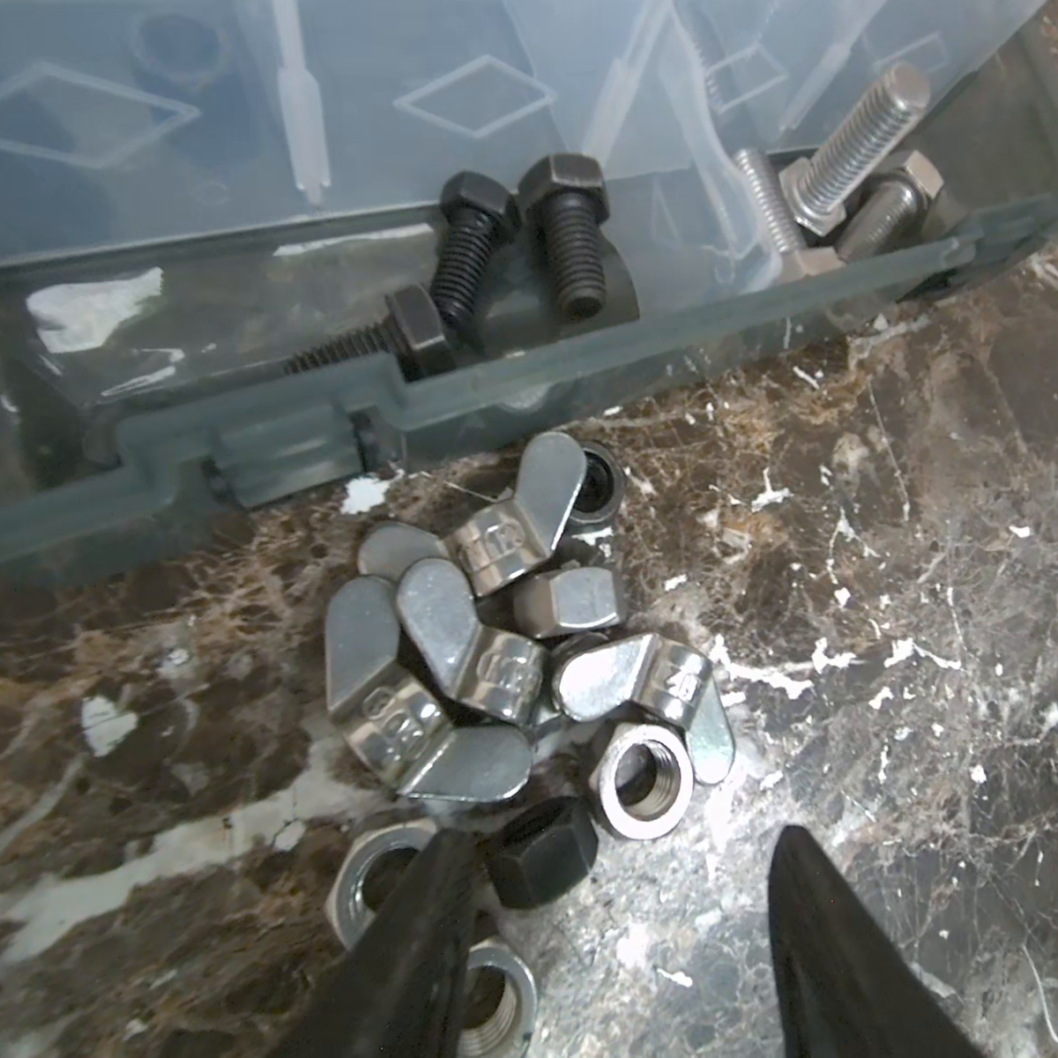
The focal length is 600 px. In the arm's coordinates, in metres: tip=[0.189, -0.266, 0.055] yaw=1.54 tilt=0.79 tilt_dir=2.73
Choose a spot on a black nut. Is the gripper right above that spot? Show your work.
Black nut: at (543, 851)
Where the gripper would land: (562, 834)
Error right in the picture ≈ -0.004 m
Error up in the picture ≈ -0.003 m
Picture right, in the arm's axes = (cos(yaw), sin(yaw)) = (cos(1.54), sin(1.54)) = (0.031, 1.000)
Picture up, in the arm's axes = (-sin(yaw), cos(yaw)) = (-1.000, 0.031)
Move = error right × picture right + error up × picture up = -0.004 × (0.031, 1.000) + (-0.003) × (-1.000, 0.031) = (0.003, -0.004) m
New position = tip + move = (0.189, -0.266) + (0.003, -0.004) = (0.192, -0.270) m
Length of the move = √(0.003² + (-0.004)²) = 0.005 m
Lined up (within 0.02 m)? 0.005 < 0.02, so yes
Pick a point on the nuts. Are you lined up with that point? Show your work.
Nuts: at (476, 660)
Where the gripper would land: (562, 834)
Error right in the picture ≈ -0.018 m
Error up in the picture ≈ 0.032 m
Picture right, in the arm's axes = (cos(yaw), sin(yaw)) = (cos(1.54), sin(1.54)) = (0.031, 1.000)
Picture up, in the arm's axes = (-sin(yaw), cos(yaw)) = (-1.000, 0.031)
Move = error right × picture right + error up × picture up = -0.018 × (0.031, 1.000) + 0.032 × (-1.000, 0.031) = (-0.033, -0.017) m
New position = tip + move = (0.189, -0.266) + (-0.033, -0.017) = (0.156, -0.283) m
Length of the move = √((-0.033)² + (-0.017)²) = 0.037 m
Lined up (within 0.02 m)? 0.037 ≥ 0.02, so no
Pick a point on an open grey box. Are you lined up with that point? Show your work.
Open grey box: at (292, 440)
Where the gripper would land: (562, 834)
Error right in the picture ≈ -0.053 m
Error up in the picture ≈ 0.062 m
Picture right, in the arm's axes = (cos(yaw), sin(yaw)) = (cos(1.54), sin(1.54)) = (0.031, 1.000)
Picture up, in the arm's axes = (-sin(yaw), cos(yaw)) = (-1.000, 0.031)
Move = error right × picture right + error up × picture up = -0.053 × (0.031, 1.000) + 0.062 × (-1.000, 0.031) = (-0.064, -0.051) m
New position = tip + move = (0.189, -0.266) + (-0.064, -0.051) = (0.125, -0.317) m
Length of the move = √((-0.064)² + (-0.051)²) = 0.082 m
Lined up (within 0.02 m)? 0.082 ≥ 0.02, so no
